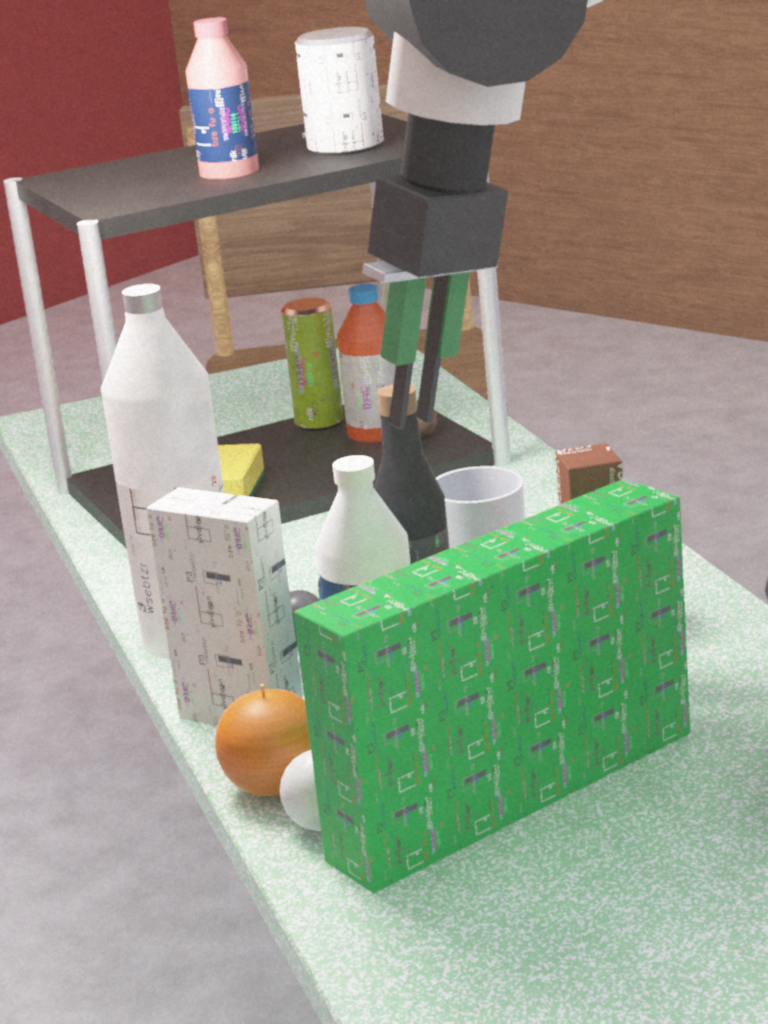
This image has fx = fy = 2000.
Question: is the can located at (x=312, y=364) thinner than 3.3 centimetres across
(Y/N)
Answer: N

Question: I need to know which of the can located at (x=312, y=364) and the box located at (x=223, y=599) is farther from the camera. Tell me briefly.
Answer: It would be the can.

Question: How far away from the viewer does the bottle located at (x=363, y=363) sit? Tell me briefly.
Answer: I'd estimate 205 centimetres.

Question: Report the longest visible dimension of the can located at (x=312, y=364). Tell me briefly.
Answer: 14 centimetres, roughly.

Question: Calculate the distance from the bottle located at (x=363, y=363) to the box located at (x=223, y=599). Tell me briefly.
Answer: Estimated: 58 centimetres.

